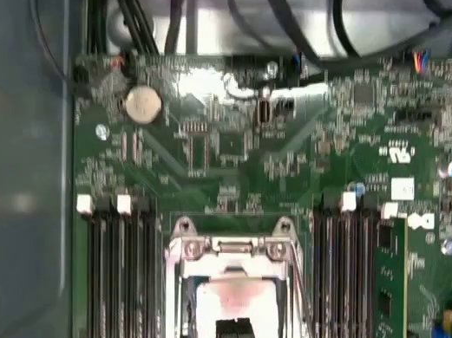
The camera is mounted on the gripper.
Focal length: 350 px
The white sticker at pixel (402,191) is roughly 0.5 inches across.
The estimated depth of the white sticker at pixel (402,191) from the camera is 7.6 inches.
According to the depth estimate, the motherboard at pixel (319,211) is 7.3 inches from the camera.
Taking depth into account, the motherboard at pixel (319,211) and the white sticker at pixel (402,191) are 2.0 inches apart.
